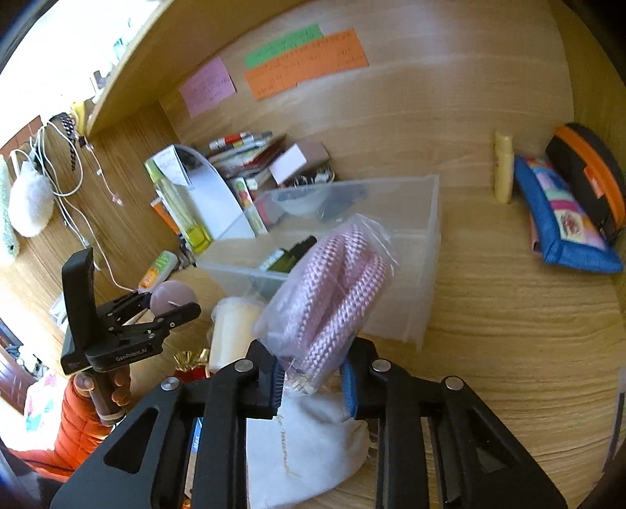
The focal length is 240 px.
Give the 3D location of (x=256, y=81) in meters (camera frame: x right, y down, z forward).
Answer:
(-0.092, -0.310, 0.328)

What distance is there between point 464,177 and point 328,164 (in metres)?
0.232

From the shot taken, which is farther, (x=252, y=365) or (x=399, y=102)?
(x=399, y=102)

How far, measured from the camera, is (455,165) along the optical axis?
30.1cm

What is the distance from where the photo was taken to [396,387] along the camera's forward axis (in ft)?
0.213

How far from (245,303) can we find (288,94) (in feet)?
1.104

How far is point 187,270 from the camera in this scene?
1.423 ft

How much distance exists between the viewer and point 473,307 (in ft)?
0.610

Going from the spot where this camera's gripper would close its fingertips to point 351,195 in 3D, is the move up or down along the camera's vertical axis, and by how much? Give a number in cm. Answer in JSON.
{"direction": "up", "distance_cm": 11.8}

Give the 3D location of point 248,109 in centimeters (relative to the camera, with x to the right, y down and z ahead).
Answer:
(-11.2, -28.2, 37.7)

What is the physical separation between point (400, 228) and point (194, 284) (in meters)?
0.342

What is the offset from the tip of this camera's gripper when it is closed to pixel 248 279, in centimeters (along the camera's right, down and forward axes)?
(-6.2, -1.8, 10.6)

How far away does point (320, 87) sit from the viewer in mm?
304

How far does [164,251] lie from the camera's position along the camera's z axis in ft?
1.518

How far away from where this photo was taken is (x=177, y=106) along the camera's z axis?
41.4 centimetres

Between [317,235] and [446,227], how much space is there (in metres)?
0.184

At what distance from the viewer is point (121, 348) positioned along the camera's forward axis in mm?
154

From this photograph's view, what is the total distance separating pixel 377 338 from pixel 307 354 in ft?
0.456

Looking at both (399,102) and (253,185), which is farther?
(253,185)

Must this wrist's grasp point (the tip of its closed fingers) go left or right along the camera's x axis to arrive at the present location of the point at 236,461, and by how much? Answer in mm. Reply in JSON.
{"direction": "left", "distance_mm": 18}

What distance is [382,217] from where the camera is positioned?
0.297 meters

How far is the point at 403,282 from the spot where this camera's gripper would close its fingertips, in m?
0.148

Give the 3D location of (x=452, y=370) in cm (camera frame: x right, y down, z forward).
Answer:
(11.6, 8.8, 15.6)

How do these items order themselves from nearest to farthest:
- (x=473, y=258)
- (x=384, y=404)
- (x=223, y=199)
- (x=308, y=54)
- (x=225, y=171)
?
(x=384, y=404) < (x=473, y=258) < (x=308, y=54) < (x=225, y=171) < (x=223, y=199)

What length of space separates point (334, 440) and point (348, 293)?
0.308 feet

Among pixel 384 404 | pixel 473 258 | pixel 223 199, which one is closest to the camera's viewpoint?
pixel 384 404
